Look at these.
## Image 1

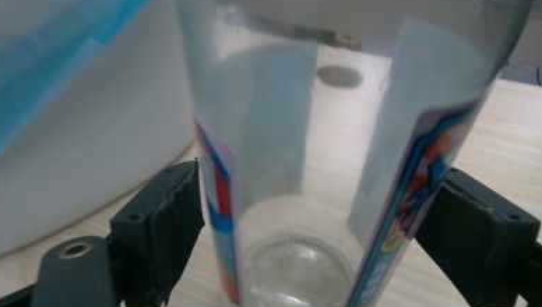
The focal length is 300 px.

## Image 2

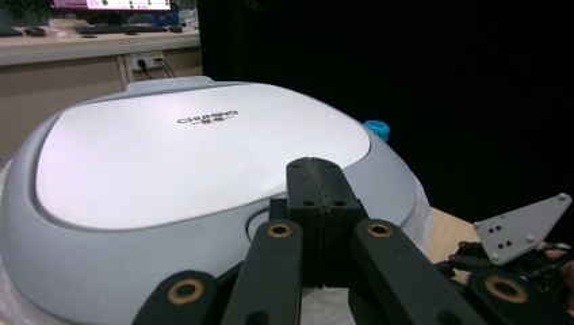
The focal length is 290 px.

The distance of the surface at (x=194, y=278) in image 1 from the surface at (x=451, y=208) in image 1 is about 11 cm.
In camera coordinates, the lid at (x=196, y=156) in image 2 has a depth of 14 cm.
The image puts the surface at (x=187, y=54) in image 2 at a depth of 167 cm.
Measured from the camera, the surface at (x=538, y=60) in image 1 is 122 cm away.
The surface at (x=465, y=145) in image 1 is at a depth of 22 cm.
